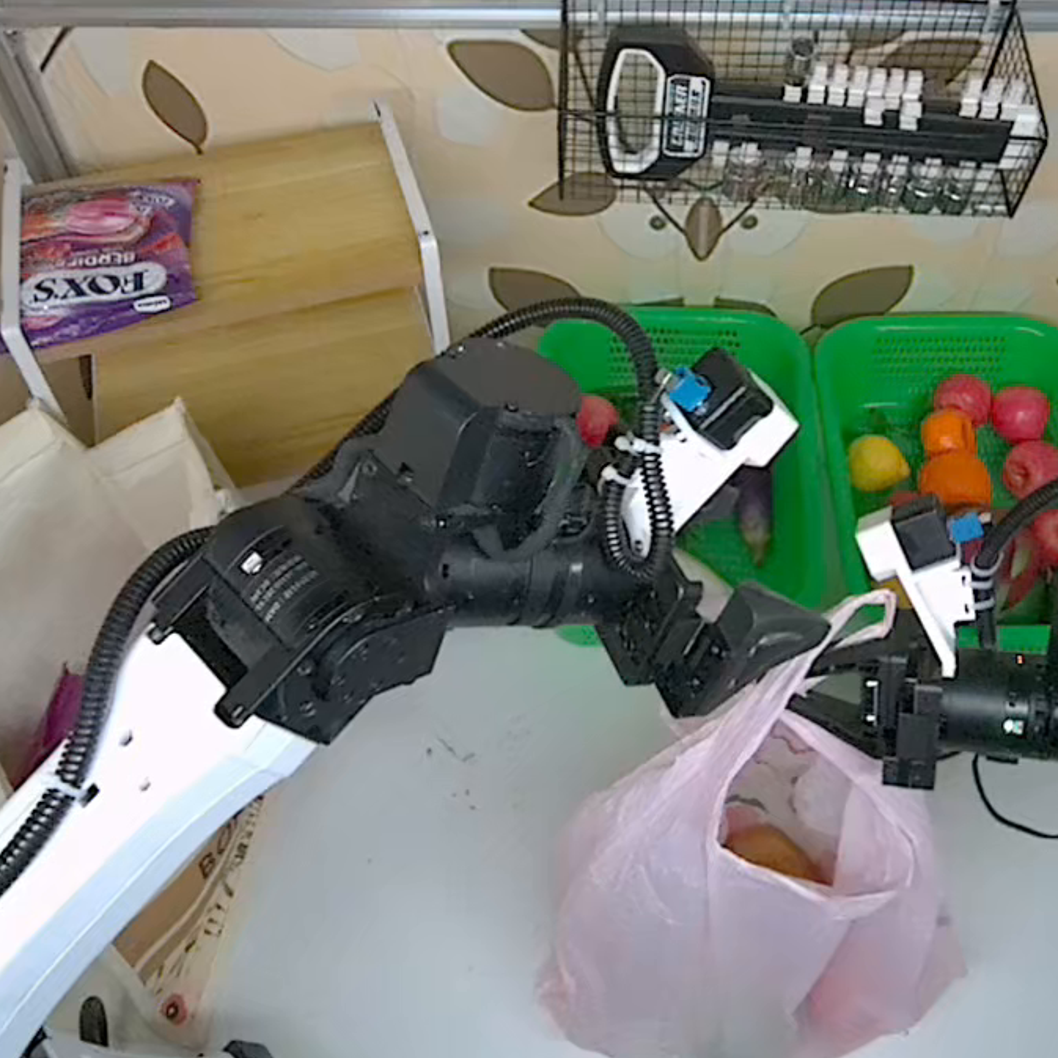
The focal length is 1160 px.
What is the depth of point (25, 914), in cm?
38.7
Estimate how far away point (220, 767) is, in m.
0.400
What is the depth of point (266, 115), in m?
1.026
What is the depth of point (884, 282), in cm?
117.4
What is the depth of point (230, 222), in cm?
87.4
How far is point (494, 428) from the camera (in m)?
0.432
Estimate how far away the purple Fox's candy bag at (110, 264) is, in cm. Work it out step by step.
Edge pixels: (16, 264), (203, 264)
Physical span ~ 12.6 cm
Apparent span = 203 - 16 = 187 px
Distance from the camera = focal length * physical span / apparent span = 1160 * 12.6 / 187 = 78.2 cm
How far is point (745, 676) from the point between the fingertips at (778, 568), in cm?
7.4
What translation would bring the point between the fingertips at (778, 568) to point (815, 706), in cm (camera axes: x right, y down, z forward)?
2.9, 8.3, 6.9
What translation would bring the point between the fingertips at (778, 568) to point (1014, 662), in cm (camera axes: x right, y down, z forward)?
13.2, 5.3, 3.7
